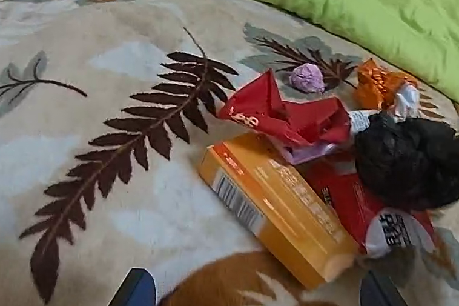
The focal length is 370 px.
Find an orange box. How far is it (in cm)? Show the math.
Pixel: (269, 196)
Edges: (221, 143), (338, 274)
Size in pixels = √((338 - 221)² + (274 - 143)²) = 176 px
Physical size ≈ 10.3 cm
Distance from the camera = focal length · physical size / size in pixels = 370 · 10.3 / 176 = 21.7 cm
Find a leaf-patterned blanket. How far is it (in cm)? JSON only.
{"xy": [30, 79], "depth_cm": 20.3}
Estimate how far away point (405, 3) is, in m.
0.485
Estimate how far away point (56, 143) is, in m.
0.189
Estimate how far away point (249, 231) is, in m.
0.221
